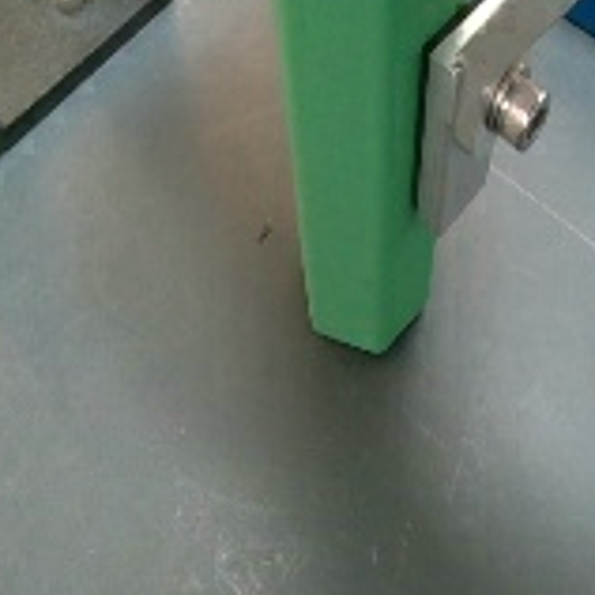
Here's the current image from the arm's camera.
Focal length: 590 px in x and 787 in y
Guess how far the surface at (141, 566) is from the lens. Use metres. 0.158m
Which one is closer up, the surface at (156, 574) or the surface at (393, 96)? the surface at (393, 96)
How far does the surface at (186, 99) lie from the point of view of this shot in metres? 0.218m
Is it more than 0.09m from the camera to the surface at (227, 570)? Return a boolean. true
Estimate, in the real 3D scene, the distance from the surface at (521, 355) to the surface at (227, 570). Use metres. 0.096m
The surface at (521, 355) — depth in metres? 0.174m
For this image, determine the depth of the surface at (566, 483). Use metres. 0.159m
